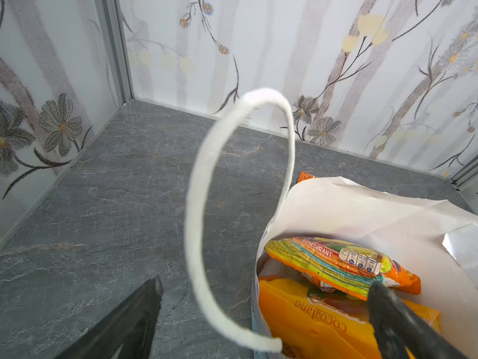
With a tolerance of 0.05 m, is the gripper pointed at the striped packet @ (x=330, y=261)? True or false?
false
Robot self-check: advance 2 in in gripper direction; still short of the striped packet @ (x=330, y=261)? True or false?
true
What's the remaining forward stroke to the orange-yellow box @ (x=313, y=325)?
Something like 0.028 m.
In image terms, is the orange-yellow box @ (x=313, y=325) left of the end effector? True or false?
false
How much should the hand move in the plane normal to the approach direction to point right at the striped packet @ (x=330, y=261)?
To center the striped packet @ (x=330, y=261) on the tool axis, the gripper moves 0.067 m right and 0.077 m down.
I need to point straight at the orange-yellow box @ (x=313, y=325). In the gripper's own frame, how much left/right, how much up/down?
It's 0.038 m right and 0.077 m down in the gripper's frame.
